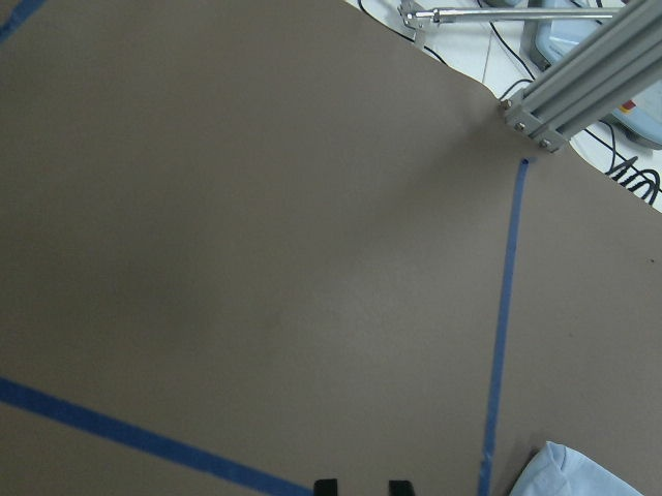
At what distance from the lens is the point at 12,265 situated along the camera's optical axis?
247 millimetres

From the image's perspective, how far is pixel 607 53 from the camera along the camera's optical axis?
38.8cm

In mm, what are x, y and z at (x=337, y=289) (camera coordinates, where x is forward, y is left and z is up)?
(325, -4, -26)

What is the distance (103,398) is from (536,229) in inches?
14.65

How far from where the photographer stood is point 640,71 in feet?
1.29

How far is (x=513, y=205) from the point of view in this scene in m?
0.44

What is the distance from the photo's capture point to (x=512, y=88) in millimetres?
703

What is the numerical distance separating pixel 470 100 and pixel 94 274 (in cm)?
36.9

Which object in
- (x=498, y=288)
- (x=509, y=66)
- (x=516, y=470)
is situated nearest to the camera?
(x=516, y=470)

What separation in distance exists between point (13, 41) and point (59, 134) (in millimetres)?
68

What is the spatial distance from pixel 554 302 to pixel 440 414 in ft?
0.54

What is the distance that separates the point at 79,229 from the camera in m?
0.27

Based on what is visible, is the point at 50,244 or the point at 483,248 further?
the point at 483,248

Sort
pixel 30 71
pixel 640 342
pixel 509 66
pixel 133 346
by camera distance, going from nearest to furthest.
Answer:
pixel 133 346 < pixel 30 71 < pixel 640 342 < pixel 509 66

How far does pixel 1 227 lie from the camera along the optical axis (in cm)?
25.1

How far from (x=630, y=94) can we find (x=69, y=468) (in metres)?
0.49

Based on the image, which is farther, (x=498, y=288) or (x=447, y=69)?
(x=447, y=69)

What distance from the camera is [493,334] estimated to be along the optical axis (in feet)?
1.22

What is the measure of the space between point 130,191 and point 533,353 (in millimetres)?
317

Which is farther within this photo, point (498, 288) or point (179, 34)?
point (498, 288)

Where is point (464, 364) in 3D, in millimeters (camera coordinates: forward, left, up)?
(348, -97, -82)

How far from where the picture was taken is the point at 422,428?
31.4 centimetres

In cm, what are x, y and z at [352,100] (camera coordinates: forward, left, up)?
(39.8, -1.7, 12.4)
